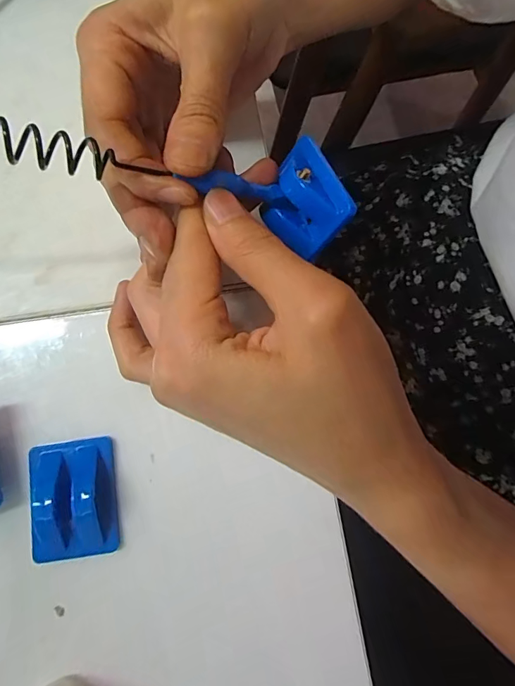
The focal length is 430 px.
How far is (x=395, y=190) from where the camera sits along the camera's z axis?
1.399 feet

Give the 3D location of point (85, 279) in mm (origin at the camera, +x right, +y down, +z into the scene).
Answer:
(-81, -31, 192)

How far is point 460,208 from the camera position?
1.178ft

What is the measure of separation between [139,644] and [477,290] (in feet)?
1.042

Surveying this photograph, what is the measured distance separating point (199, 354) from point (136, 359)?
0.064 metres

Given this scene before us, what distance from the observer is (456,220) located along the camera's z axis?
36.2cm

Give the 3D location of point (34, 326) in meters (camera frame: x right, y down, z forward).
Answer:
(-0.102, -0.009, 0.189)

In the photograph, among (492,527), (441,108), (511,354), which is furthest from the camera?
(441,108)

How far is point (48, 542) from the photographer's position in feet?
0.592

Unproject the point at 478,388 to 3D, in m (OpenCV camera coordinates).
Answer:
(0.173, 0.030, 0.377)

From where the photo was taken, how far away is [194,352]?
0.127 metres

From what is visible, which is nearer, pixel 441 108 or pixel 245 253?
pixel 245 253

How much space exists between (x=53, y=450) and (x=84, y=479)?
0.018 metres

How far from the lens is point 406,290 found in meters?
0.401

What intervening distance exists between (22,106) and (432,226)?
32.6 cm

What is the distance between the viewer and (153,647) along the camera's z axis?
0.194m

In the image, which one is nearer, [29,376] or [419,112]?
[29,376]

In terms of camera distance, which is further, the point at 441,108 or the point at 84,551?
the point at 441,108

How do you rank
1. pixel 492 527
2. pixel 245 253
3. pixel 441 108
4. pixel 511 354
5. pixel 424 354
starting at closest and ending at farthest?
pixel 245 253 < pixel 492 527 < pixel 511 354 < pixel 424 354 < pixel 441 108

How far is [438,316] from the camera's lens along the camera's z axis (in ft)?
1.258

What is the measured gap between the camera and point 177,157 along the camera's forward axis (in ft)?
0.437

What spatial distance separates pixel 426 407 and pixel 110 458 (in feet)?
1.022
